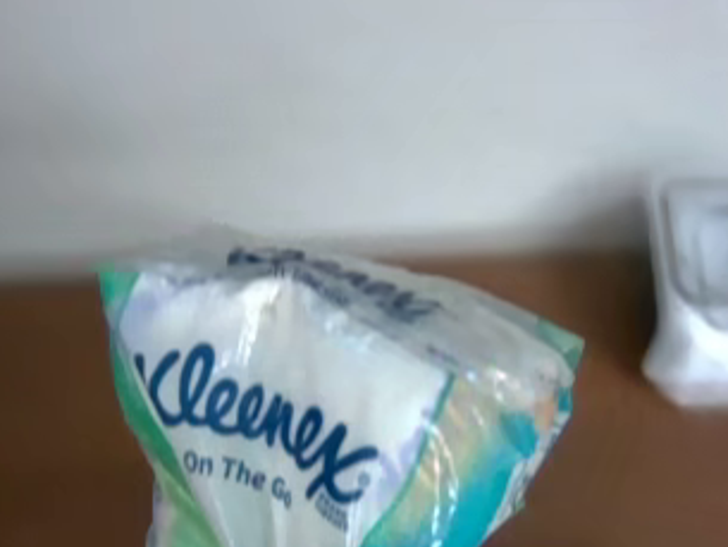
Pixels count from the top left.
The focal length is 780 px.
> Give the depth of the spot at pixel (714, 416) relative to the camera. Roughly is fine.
The spot at pixel (714, 416) sits about 21 inches away.
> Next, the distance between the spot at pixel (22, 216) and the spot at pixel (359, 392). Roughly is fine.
I'd say 20 inches.
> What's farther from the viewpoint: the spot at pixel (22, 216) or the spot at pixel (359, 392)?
It would be the spot at pixel (22, 216).
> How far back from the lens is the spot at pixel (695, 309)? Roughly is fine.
Somewhere near 20 inches.
